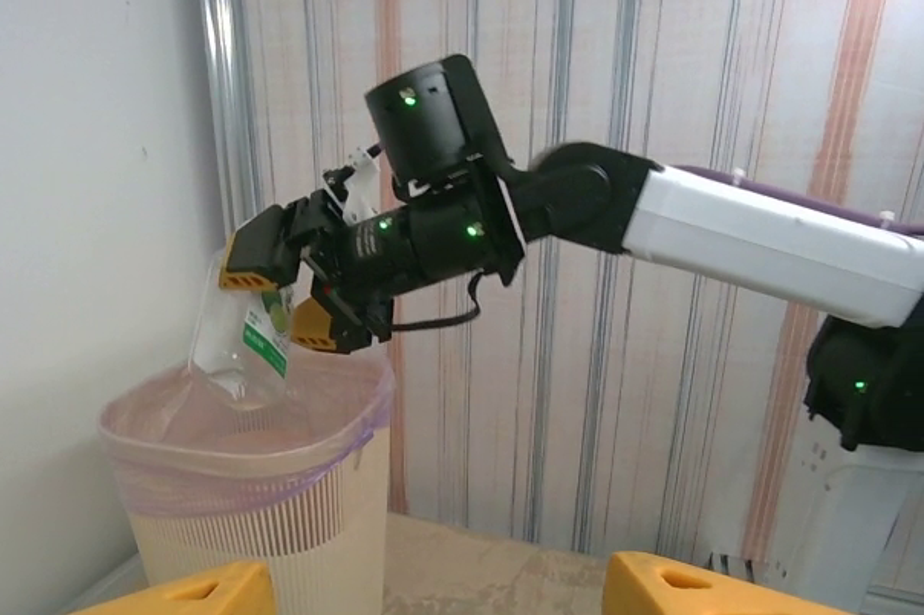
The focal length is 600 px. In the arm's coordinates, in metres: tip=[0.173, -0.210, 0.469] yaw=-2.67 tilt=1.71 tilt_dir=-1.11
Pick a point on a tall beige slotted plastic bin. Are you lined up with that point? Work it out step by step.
Tall beige slotted plastic bin: pixel (279, 485)
Spot straight below the gripper: below the picture
Error right in the picture ≈ -0.125 m
Error up in the picture ≈ 0.339 m
Picture right, in the arm's axes = (cos(yaw), sin(yaw)) = (cos(-2.67), sin(-2.67)) = (-0.891, -0.454)
Picture up, in the arm's axes = (-sin(yaw), cos(yaw)) = (0.454, -0.891)
Move = error right × picture right + error up × picture up = -0.125 × (-0.891, -0.454) + 0.339 × (0.454, -0.891) = (0.265, -0.245) m
New position = tip + move = (0.173, -0.210) + (0.265, -0.245) = (0.438, -0.455) m
Distance to move = √(0.265² + (-0.245)²) = 0.361 m
Lined up (within 0.02 m)? 0.361 ≥ 0.02, so no
